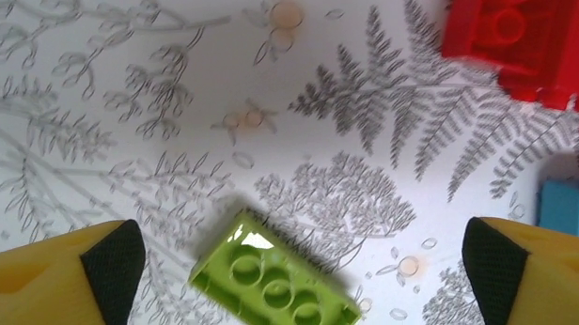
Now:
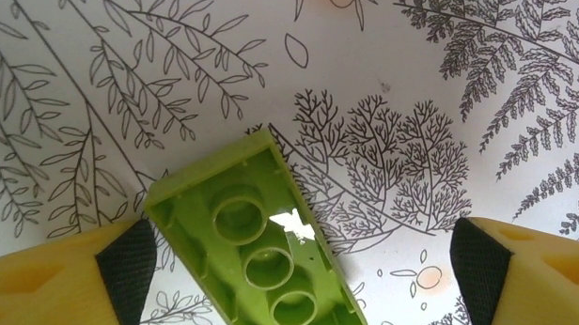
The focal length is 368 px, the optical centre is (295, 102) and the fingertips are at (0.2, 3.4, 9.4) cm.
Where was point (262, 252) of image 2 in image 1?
[274, 286]
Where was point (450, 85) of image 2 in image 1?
[349, 137]
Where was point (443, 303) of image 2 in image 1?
[431, 282]
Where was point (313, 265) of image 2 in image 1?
[311, 285]
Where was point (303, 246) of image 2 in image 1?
[298, 274]
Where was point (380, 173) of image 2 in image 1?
[332, 208]
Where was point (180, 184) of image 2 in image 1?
[205, 262]
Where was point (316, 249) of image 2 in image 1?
[308, 274]
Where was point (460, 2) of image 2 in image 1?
[328, 89]
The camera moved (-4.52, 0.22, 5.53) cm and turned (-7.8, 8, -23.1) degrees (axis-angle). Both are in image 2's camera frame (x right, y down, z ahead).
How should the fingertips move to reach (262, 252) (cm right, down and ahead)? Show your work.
Same point in image 1: (274, 286)
Lens distortion: small
With the camera's turn undone = (274, 286) rotated by (7.8, -8, 23.1) degrees = (166, 201)
Shift in x = 166 - 262 = -96 px
Pixels from centre = 166 - 295 = -129 px
Depth = (focal length * move right - pixels from centre * move ahead) / shift = (368 * (-4.52) - (-129) * 5.53) / (-96) = (-1663.36 - (-713.37)) / (-96) = -949.99 / (-96) = 9.9 cm
Right of the camera = (x - centre x) * depth / focal length = (262 - 295) * 9.9 / 368 = -0.9 cm
Down from the camera = (y - centre y) * depth / focal length = (252 - 102) * 9.9 / 368 = 4.0 cm
From the fingertips = (right, down, depth) - fingertips = (-0.9, 4.0, 9.9) - (0.2, 3.4, 9.4) = (-1.1, 0.6, 0.5) cm
If I closed now, would that point be between the fingertips? yes
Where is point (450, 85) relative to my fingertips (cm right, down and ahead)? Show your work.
Same point in image 1: (349, 137)
Lens distortion: small
With the camera's turn undone = (349, 137) rotated by (7.8, -8, 23.1) degrees = (291, 96)
Shift in x = 291 - 450 = -159 px
Pixels from centre = 291 - 295 = -4 px
Depth = (focal length * move right - pixels from centre * move ahead) / shift = (368 * (-4.52) - (-4) * 5.53) / (-159) = (-1663.36 - (-22.12)) / (-159) = -1641.24 / (-159) = 10.3 cm
Right of the camera = (x - centre x) * depth / focal length = (450 - 295) * 10.3 / 368 = 4.3 cm
Down from the camera = (y - centre y) * depth / focal length = (85 - 102) * 10.3 / 368 = -0.5 cm
From the fingertips = (right, down, depth) - fingertips = (4.3, -0.5, 10.3) - (0.2, 3.4, 9.4) = (4.1, -3.9, 0.9) cm
If I closed now, would that point be between the fingertips? no
